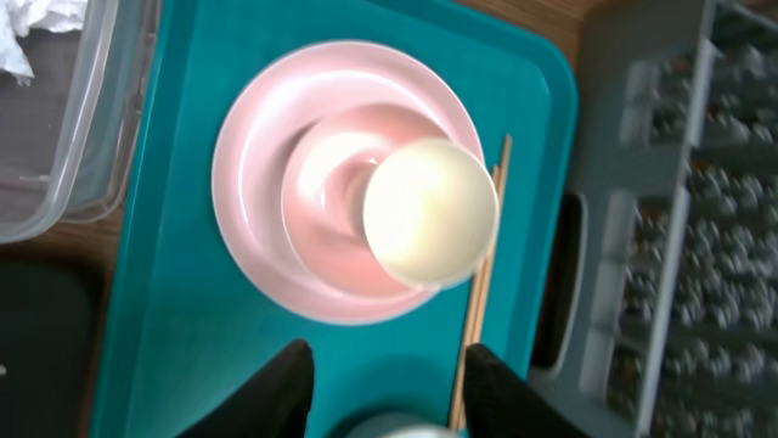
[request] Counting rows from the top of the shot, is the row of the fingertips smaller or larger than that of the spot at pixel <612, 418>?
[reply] The row number is smaller for the fingertips.
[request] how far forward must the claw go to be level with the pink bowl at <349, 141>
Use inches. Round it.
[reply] Approx. 8in.
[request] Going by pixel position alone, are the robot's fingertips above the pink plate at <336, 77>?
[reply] No.
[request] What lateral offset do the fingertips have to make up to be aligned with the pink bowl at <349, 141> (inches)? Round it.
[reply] That's 1in left.
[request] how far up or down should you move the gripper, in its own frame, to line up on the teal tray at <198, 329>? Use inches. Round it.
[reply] It's 4in down.
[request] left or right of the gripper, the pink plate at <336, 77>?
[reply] My answer: left.
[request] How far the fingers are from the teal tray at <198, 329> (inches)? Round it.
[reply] 8in.
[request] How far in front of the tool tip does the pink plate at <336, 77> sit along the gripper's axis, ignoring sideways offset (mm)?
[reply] Still 206mm.
